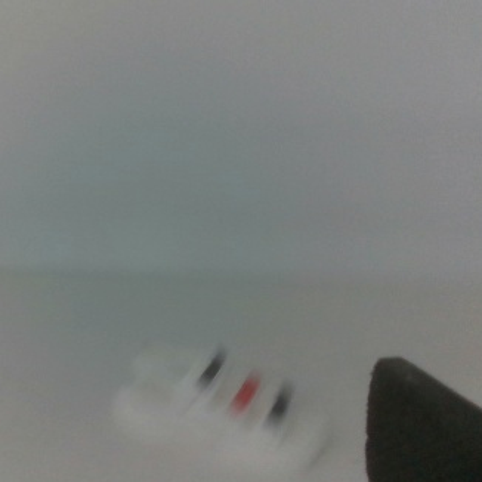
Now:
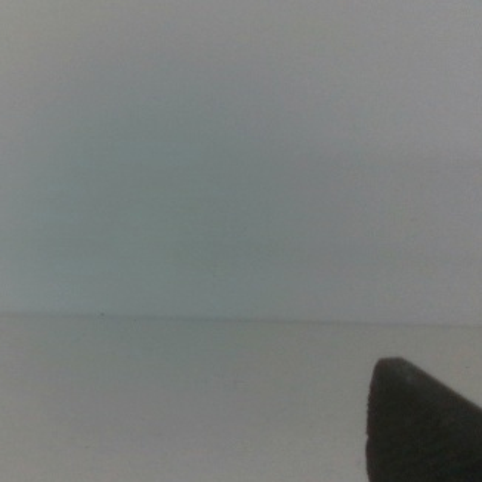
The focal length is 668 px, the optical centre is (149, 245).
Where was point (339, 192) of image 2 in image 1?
[440, 27]
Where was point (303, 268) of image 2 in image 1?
[404, 119]
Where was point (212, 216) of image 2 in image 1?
[296, 74]
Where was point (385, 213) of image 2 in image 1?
out of view
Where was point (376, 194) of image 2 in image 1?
out of view
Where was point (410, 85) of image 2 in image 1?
out of view
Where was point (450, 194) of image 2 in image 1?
out of view
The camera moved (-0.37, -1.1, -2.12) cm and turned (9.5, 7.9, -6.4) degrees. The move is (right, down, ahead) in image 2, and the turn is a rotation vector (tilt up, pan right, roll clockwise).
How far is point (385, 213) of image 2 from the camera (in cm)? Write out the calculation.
In image 1: out of view, so can't triangulate
Depth: about 63.3 cm
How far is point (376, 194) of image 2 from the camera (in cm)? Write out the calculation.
In image 1: out of view, so can't triangulate
Depth: about 62.5 cm
